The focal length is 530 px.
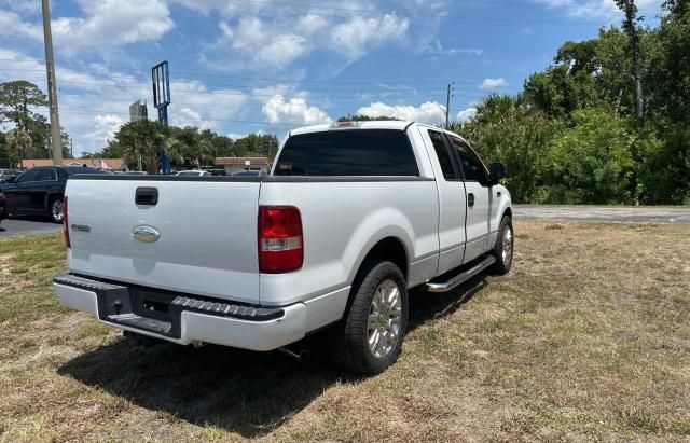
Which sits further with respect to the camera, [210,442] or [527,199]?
[527,199]

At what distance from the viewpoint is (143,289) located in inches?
138

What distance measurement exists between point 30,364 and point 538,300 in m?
4.95

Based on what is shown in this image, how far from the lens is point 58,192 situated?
14.5 metres

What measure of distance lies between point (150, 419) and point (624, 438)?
281 cm

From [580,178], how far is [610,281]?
20.3m

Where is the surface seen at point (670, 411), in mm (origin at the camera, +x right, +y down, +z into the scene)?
(2033, 1186, 3334)

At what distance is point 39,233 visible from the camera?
12.4 m

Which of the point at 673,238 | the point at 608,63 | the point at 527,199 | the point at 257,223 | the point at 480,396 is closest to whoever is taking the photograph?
the point at 257,223

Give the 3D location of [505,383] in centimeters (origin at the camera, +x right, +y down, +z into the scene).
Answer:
(113, 114, 377)

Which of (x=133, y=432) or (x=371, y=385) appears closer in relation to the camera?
(x=133, y=432)

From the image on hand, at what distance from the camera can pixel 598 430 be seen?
123 inches

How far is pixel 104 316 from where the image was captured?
354cm

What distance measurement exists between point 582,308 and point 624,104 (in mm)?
40567

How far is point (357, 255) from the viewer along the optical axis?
352 centimetres

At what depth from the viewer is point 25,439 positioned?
3.04 meters

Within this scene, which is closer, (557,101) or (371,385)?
(371,385)

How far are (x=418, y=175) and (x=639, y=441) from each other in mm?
2571

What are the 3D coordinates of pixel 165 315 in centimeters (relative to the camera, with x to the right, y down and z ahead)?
(-115, 60, 340)

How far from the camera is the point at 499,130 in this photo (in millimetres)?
25875

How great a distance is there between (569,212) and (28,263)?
14.6 meters

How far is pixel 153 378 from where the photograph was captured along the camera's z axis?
390 cm

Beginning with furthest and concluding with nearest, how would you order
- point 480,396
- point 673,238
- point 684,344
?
point 673,238, point 684,344, point 480,396
